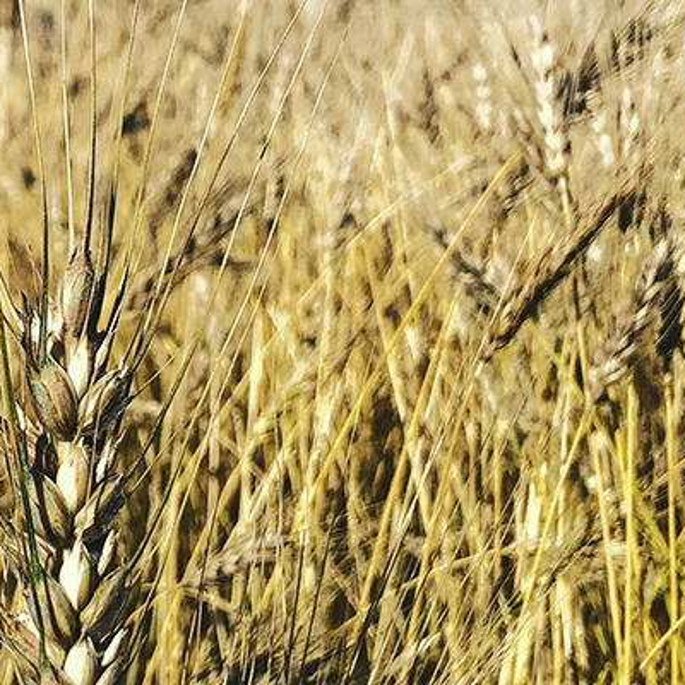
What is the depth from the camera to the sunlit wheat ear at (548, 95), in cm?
54.3
